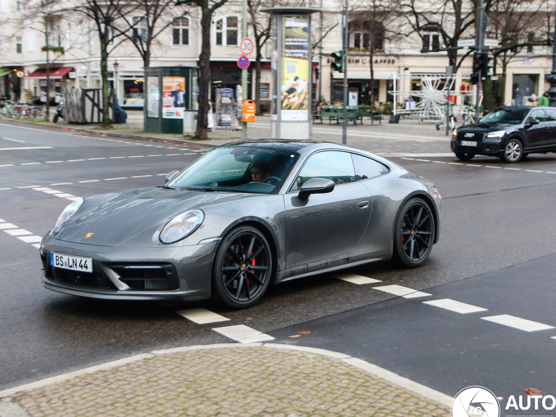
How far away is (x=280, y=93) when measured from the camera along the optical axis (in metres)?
23.3

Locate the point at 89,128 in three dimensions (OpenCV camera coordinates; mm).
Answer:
(-8639, -3656, 33207)

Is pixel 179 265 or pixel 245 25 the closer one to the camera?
pixel 179 265

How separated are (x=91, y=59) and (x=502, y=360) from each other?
60.3 metres

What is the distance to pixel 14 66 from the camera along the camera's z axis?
68.7 meters

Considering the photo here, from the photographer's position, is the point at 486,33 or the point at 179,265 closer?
the point at 179,265

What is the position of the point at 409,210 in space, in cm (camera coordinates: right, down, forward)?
(135, 2, 750)

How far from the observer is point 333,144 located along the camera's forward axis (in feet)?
23.5

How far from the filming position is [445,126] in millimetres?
37049

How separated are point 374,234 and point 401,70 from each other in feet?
186

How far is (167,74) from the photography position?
99.2 feet

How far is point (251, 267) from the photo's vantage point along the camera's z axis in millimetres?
5929

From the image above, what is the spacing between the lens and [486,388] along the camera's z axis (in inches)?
167

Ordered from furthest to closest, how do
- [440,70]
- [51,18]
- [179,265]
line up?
[440,70] → [51,18] → [179,265]

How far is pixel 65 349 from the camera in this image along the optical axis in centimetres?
491

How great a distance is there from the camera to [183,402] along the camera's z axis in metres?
3.72

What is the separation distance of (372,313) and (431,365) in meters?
1.28

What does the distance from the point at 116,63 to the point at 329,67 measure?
19.8 metres

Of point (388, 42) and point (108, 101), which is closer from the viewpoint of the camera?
point (108, 101)

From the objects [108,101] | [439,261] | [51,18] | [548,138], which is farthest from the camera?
[51,18]

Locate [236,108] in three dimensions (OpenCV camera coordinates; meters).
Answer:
(-2.13, -5.19, 37.46)

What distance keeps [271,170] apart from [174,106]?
24.2 meters

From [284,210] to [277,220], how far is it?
0.15 meters
